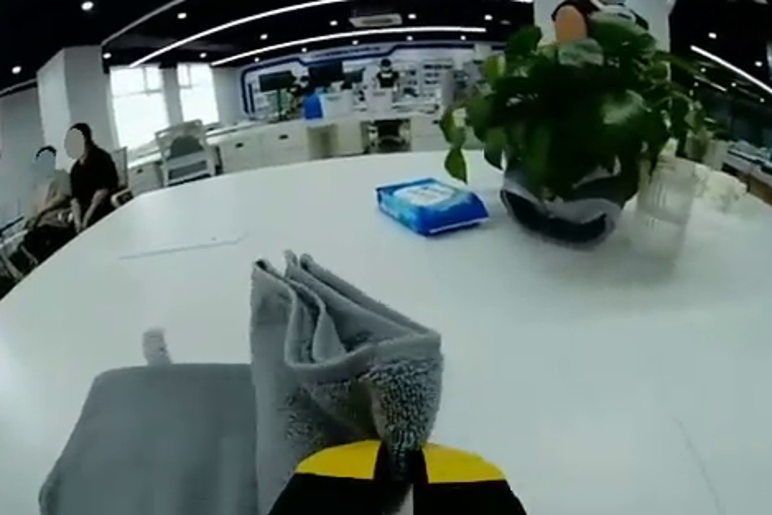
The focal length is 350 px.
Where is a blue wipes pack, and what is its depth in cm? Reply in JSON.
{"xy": [432, 203], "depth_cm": 48.4}
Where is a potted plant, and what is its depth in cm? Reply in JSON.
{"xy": [570, 122], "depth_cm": 31.1}
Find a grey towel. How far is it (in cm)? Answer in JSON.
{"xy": [206, 435], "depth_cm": 20.6}
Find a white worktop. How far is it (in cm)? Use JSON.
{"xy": [642, 354], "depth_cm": 24.2}
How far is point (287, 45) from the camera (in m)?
5.285
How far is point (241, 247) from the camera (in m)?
0.495
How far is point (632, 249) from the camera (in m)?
0.406
